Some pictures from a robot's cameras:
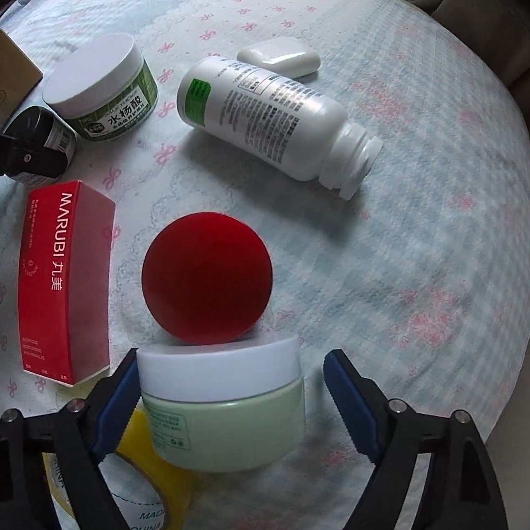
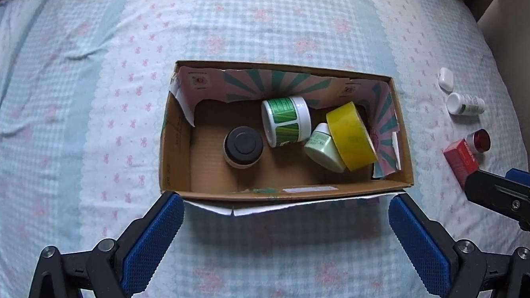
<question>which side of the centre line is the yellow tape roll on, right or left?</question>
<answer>Right.</answer>
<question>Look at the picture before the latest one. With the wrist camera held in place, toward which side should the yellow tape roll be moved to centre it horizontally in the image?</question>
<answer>Right.</answer>
